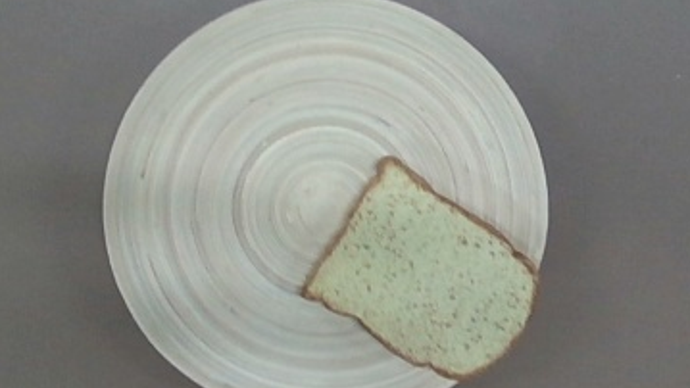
(1) From the camera, how far is the plate?
A. 39 inches
B. 21 inches
Solution: B
(2) How wide does the bread measure?
A. 3 inches
B. 2 inches
C. 6 inches
Solution: C
(3) Estimate how far from the lens the bread is.
A. 127 inches
B. 37 inches
C. 69 inches
D. 20 inches
Solution: D
